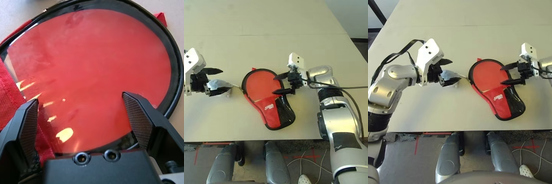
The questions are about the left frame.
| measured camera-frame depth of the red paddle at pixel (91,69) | 13.6 cm |
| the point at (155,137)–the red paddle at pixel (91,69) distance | 7.7 cm |
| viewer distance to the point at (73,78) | 13.2 cm |
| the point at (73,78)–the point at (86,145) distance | 5.7 cm |
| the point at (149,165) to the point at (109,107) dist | 7.0 cm |
